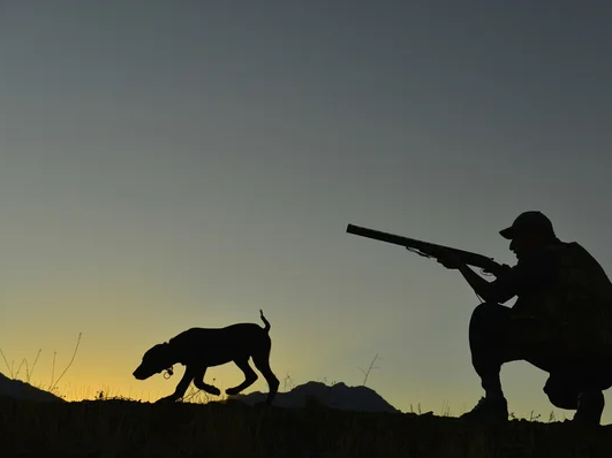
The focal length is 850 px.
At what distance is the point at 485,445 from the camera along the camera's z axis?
782cm

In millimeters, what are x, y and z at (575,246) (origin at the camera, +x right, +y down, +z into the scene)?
(3173, 210, 10007)

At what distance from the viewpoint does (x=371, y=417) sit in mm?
8908

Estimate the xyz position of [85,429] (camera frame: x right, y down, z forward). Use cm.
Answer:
(-199, 182, 772)

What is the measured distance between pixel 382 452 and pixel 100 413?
2792mm

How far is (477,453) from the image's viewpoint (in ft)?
24.4

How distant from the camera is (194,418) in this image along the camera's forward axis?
825 cm

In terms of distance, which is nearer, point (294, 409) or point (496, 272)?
point (294, 409)

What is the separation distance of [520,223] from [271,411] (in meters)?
3.93

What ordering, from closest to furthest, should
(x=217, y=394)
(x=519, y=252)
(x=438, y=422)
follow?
(x=438, y=422) < (x=519, y=252) < (x=217, y=394)

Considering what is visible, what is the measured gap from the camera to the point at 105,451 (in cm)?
720

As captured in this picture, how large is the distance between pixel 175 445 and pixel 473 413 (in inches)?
139

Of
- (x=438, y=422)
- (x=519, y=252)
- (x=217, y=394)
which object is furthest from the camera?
(x=217, y=394)

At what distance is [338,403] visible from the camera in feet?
34.9

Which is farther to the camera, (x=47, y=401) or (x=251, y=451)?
(x=47, y=401)

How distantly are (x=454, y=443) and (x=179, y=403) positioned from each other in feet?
9.69

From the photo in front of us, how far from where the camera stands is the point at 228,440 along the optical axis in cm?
739

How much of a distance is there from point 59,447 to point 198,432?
122 cm

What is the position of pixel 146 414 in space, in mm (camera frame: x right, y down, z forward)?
(-1539, 1801, 8274)

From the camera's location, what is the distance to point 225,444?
734 cm

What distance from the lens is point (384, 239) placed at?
40.8ft

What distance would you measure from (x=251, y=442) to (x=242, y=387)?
625cm

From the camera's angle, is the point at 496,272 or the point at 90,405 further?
the point at 496,272
